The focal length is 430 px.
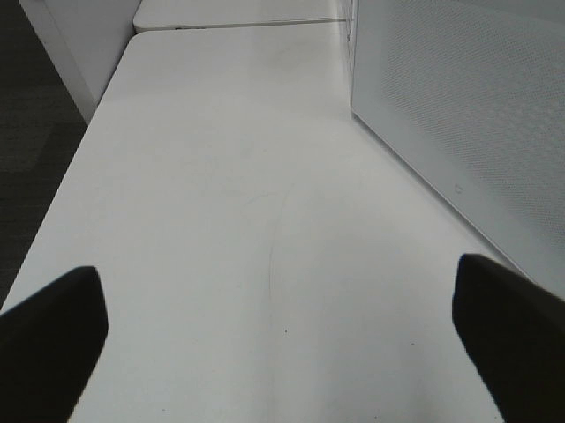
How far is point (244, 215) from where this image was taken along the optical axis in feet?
1.518

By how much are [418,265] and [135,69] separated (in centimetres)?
50.1

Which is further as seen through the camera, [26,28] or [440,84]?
[26,28]

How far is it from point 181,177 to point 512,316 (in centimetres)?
44.5

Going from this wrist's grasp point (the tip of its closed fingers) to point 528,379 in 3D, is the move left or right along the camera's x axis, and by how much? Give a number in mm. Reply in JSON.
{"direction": "right", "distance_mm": 52}

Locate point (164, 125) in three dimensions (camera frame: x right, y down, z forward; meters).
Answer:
(-0.152, -0.087, 0.571)

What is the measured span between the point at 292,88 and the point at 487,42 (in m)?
0.311

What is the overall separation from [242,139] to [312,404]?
12.42 inches

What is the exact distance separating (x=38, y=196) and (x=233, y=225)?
121.9cm

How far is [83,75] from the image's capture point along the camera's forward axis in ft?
1.893

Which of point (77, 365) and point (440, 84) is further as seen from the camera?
point (440, 84)

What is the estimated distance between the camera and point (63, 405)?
0.100m

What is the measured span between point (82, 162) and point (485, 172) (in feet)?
1.467

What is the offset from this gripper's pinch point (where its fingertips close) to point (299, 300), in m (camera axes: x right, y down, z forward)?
(0.017, 0.067, 0.273)

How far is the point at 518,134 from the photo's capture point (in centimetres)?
33.2

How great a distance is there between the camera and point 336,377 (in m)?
0.349

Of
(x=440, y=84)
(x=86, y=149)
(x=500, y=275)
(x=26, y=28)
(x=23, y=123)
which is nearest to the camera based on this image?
(x=500, y=275)

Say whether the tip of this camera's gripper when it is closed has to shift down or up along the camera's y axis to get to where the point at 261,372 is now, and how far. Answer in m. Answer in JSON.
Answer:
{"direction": "down", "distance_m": 0.115}

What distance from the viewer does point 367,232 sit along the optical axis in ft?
1.434

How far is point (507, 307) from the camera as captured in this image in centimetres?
9.8

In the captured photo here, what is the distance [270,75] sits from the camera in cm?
62.7

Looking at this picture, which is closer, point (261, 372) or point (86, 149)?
point (261, 372)

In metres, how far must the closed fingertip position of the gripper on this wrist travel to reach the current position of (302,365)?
0.261

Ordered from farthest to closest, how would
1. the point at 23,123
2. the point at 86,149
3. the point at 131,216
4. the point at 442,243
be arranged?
the point at 23,123, the point at 86,149, the point at 131,216, the point at 442,243

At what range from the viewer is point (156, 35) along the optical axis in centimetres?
72.3

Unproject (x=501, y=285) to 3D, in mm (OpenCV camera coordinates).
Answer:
(50, 21, 99)

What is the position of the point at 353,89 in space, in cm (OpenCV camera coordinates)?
(8.7, -12.4, 52.5)
